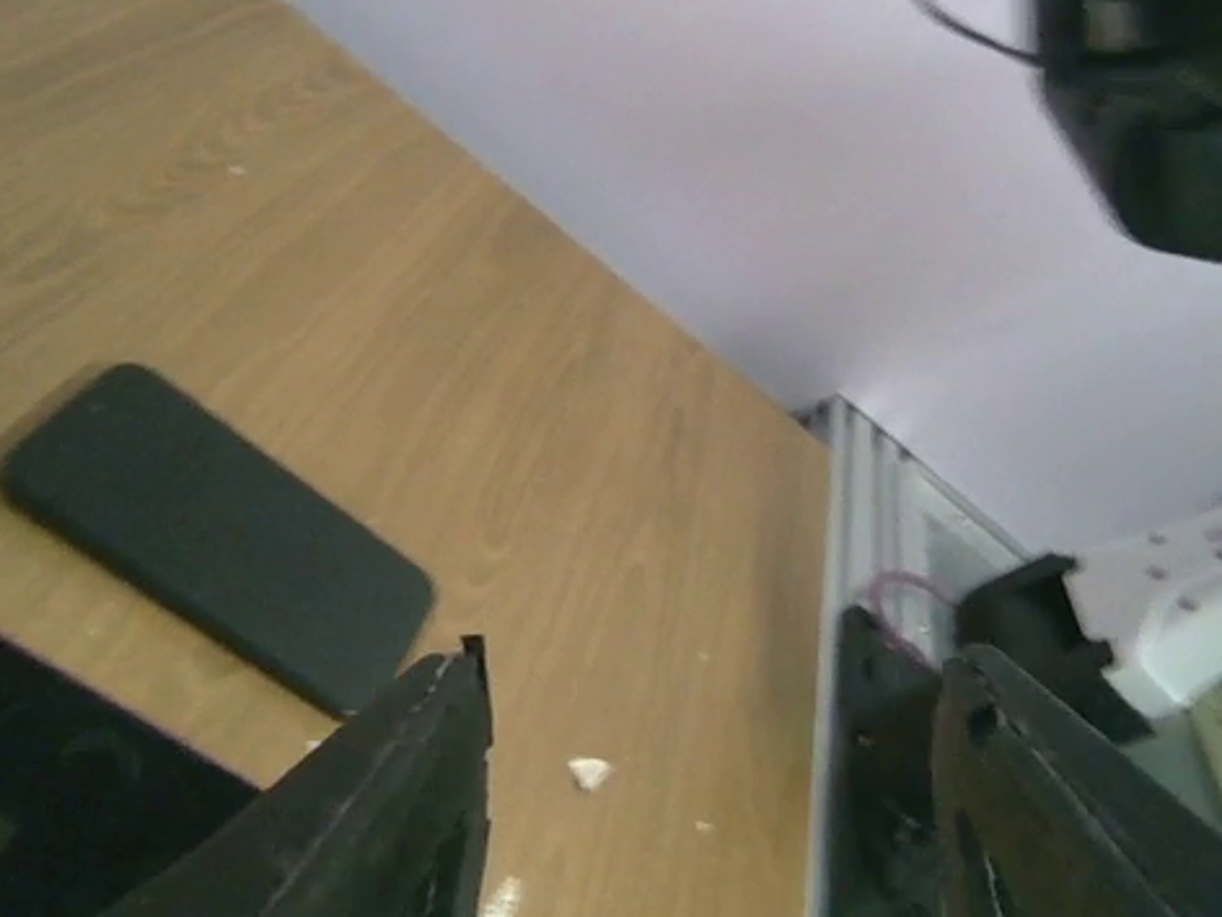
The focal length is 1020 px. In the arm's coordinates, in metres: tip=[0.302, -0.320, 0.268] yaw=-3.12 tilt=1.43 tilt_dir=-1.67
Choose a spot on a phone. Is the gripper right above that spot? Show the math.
Phone: pixel (130, 472)
Going straight down, the gripper lands: below the picture
Error right in the picture ≈ -0.055 m
Error up in the picture ≈ 0.195 m
Picture right, in the arm's axes = (cos(yaw), sin(yaw)) = (cos(-3.12), sin(-3.12)) = (-1.000, -0.022)
Picture up, in the arm's axes = (-sin(yaw), cos(yaw)) = (0.022, -1.000)
Move = error right × picture right + error up × picture up = -0.055 × (-1.000, -0.022) + 0.195 × (0.022, -1.000) = (0.059, -0.194) m
New position = tip + move = (0.302, -0.320) + (0.059, -0.194) = (0.361, -0.514) m
Distance to move = √(0.059² + (-0.194)²) = 0.203 m
Lined up (within 0.02 m)? 0.203 ≥ 0.02, so no
